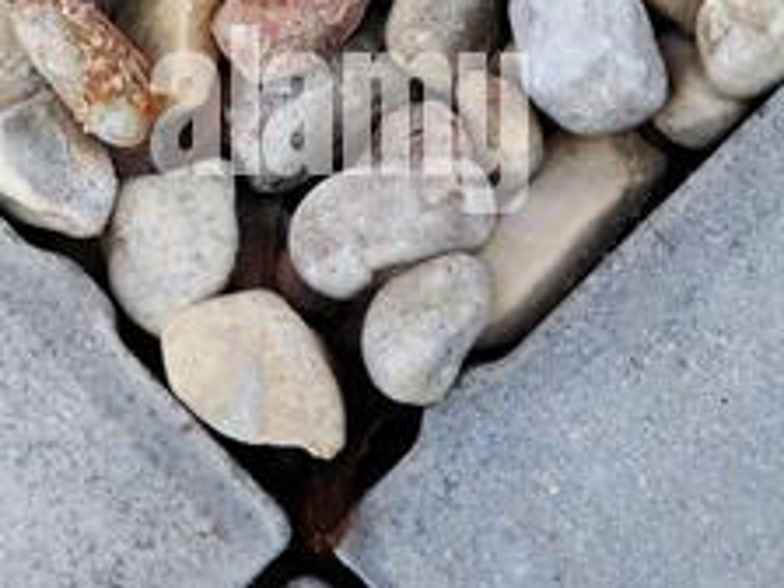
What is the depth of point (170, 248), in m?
0.678
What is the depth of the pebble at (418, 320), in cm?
66.1
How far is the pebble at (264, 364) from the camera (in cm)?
66.7
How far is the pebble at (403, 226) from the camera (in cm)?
66.9
